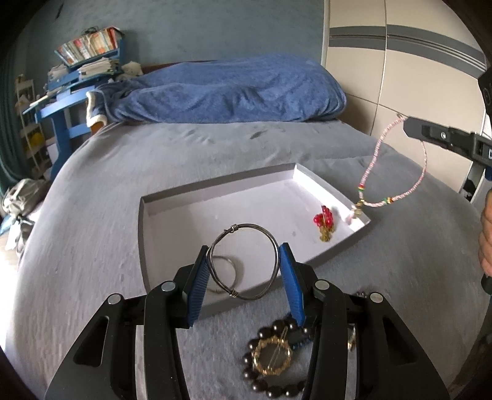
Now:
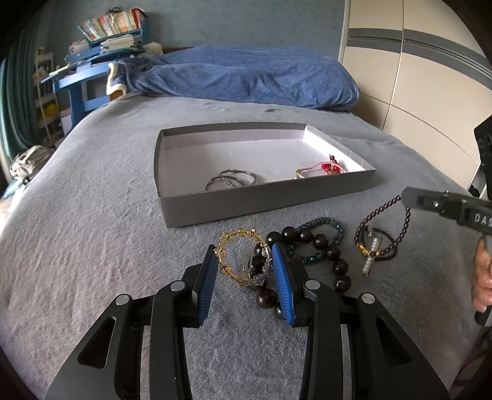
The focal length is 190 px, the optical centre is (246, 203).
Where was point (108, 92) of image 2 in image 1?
[89, 125]
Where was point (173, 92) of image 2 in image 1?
[154, 119]
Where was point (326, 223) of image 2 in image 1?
hidden
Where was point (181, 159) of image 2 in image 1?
[166, 231]
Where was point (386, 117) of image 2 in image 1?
[374, 117]
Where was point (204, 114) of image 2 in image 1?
[186, 150]
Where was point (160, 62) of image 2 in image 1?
[139, 85]
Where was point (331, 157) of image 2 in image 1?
[323, 207]
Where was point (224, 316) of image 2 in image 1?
[229, 398]
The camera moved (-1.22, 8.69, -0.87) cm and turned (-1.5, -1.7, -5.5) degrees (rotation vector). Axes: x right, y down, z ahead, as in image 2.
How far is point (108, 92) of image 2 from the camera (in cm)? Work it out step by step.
In image 1: (89, 125)
Lens distortion: too large to triangulate
Estimated depth ≈ 62.7 cm
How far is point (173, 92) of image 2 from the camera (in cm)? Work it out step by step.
In image 1: (154, 119)
Lens distortion: too large to triangulate
Estimated depth ≈ 75.6 cm
